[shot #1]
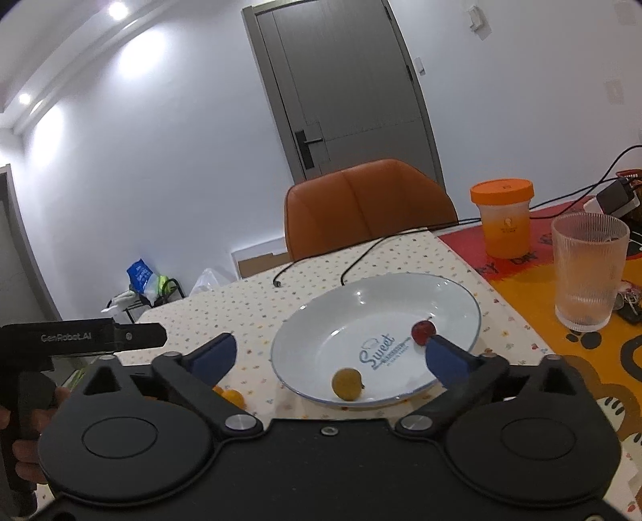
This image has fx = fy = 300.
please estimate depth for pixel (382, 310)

35.3 cm.

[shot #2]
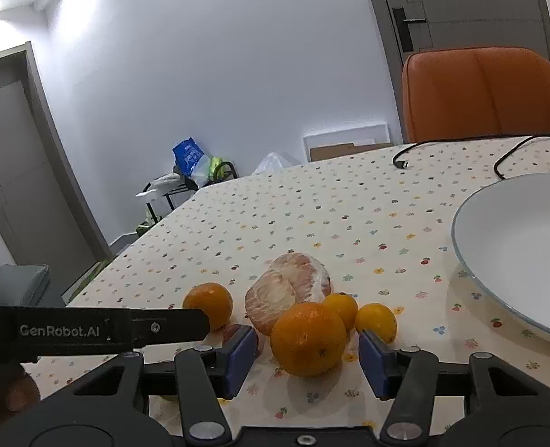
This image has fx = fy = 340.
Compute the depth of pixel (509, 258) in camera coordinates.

19.8 cm.

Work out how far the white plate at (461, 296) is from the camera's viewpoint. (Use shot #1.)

28.3 cm.

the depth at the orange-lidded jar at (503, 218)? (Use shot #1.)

37.1 cm.

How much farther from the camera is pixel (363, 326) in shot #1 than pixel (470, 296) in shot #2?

15.4 cm.

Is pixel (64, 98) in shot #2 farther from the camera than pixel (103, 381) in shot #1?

Yes.

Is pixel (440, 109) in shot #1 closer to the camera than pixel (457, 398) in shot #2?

No.

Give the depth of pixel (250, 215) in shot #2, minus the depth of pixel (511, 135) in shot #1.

-42.2 cm.

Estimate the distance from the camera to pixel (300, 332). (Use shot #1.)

32.8 cm.

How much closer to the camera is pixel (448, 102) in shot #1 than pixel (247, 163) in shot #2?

73.8 cm.

